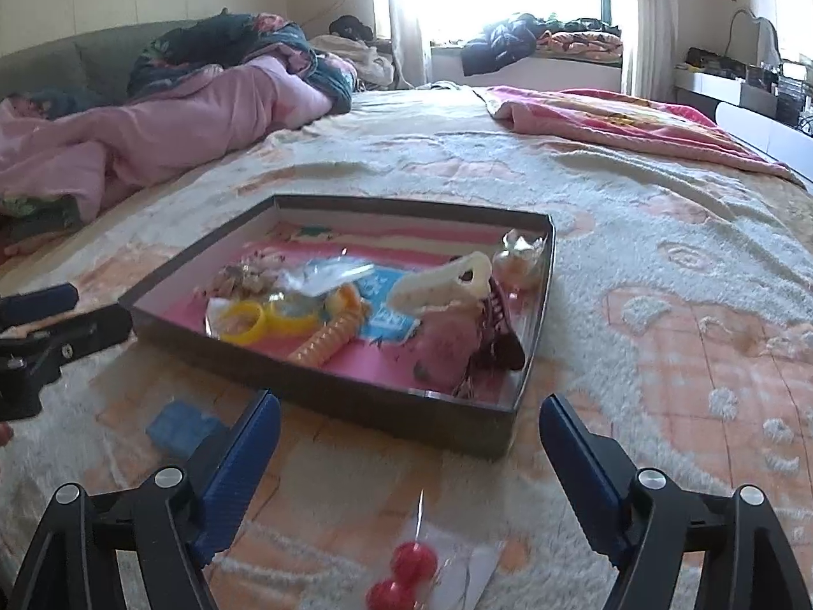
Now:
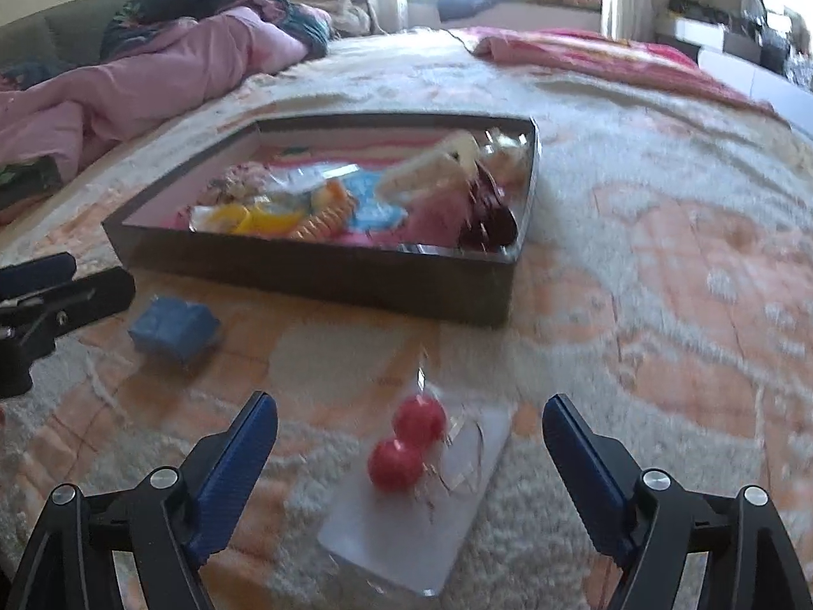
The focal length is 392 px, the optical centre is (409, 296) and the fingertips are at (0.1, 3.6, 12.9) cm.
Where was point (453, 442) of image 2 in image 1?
[442, 582]
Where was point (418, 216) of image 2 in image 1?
[428, 339]
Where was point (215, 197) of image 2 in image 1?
[231, 287]
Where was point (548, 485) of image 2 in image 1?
out of view
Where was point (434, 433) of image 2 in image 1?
[426, 577]
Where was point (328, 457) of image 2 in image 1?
[332, 580]
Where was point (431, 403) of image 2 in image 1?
[425, 550]
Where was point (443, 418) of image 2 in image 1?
[435, 563]
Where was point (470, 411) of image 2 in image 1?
[461, 553]
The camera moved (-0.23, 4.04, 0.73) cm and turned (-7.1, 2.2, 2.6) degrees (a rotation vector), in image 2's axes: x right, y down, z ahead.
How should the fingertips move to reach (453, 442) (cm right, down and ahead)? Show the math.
In image 1: (442, 582)
Lens distortion: too large to triangulate
Depth ≈ 12.2 cm
Right of the camera ≈ 1.4 cm
Down from the camera ≈ 4.8 cm
Offset = (right, down, depth) - fingertips = (1.4, 4.8, 12.2) - (0.1, 3.6, 12.9) = (1.3, 1.2, -0.7) cm
Between the fingers? yes
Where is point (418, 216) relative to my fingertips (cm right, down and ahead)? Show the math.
In image 1: (428, 339)
Lens distortion: small
Without the rotation = (428, 339) rotated by (7.1, -2.2, -2.6) degrees = (414, 290)
Disparity in y = 290 - 216 = 74 px
Pixels from centre = 290 - 296 = -6 px
Depth = (focal length · move down - pixels from centre · move ahead) / disparity = (392 · 4.04 - (-6) · 0.73) / 74 = (1583.68 - (-4.38)) / 74 = 1588.06 / 74 = 21.5 cm
Right of the camera = (x - centre x) · depth / focal length = (418 - 409) · 21.5 / 392 = 0.5 cm
Down from the camera = (y - centre y) · depth / focal length = (216 - 296) · 21.5 / 392 = -4.4 cm
Offset = (right, down, depth) - fingertips = (0.5, -4.4, 21.5) - (0.1, 3.6, 12.9) = (0.4, -8.0, 8.6) cm
Between the fingers? no
